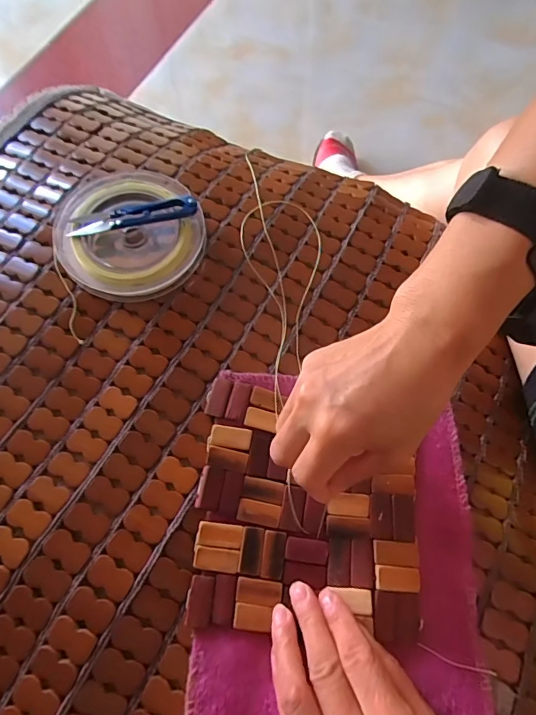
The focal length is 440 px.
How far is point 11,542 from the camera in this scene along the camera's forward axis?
0.273 metres

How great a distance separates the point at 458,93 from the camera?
92.4cm

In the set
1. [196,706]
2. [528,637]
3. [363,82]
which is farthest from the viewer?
[363,82]

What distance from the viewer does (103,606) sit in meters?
0.262

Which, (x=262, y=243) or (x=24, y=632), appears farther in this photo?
(x=262, y=243)

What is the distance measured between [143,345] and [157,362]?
0.018 metres

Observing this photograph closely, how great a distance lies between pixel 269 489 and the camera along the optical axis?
292 mm

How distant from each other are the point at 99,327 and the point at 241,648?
0.239 metres

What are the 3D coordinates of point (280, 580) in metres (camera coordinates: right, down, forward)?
(0.008, 0.141, 0.275)

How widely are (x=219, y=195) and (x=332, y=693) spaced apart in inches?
14.17

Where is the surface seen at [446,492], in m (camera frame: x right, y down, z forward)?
(0.121, 0.092, 0.297)

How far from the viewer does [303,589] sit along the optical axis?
267 mm

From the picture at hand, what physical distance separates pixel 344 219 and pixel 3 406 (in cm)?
30.6

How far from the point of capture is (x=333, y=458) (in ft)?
0.757

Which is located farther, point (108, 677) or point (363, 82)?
point (363, 82)

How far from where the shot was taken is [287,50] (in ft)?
3.250

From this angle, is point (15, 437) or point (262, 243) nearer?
point (15, 437)

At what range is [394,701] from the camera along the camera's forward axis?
211mm

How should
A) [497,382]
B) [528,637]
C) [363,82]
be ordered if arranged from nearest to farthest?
[528,637] → [497,382] → [363,82]

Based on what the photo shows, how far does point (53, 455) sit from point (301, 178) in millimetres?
312

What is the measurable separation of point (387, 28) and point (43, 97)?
0.892 metres

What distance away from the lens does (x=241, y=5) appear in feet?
3.394

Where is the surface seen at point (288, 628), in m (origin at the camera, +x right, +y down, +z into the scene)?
(0.012, 0.156, 0.252)
